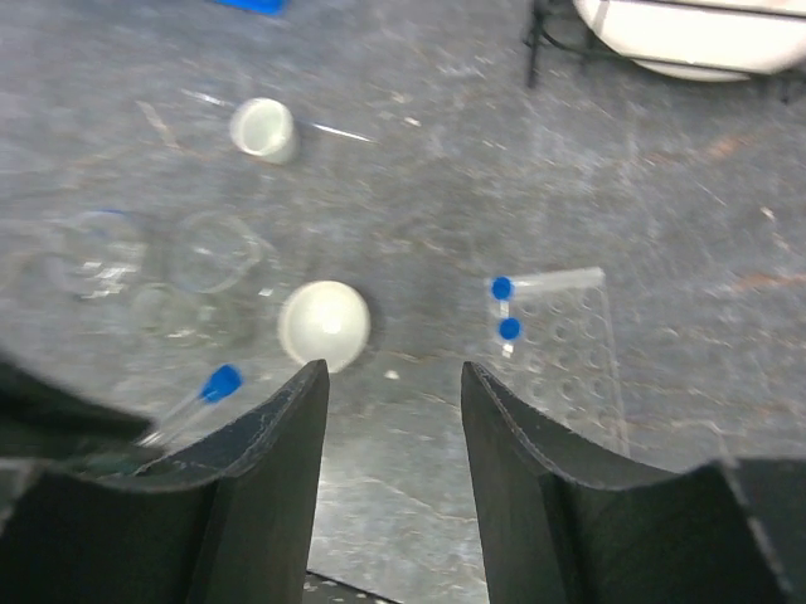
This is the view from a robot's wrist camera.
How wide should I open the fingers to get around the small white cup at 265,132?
5.0 cm
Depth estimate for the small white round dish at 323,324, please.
36.5 cm
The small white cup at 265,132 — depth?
39.2 cm
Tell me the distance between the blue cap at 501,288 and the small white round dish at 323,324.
14.5 cm
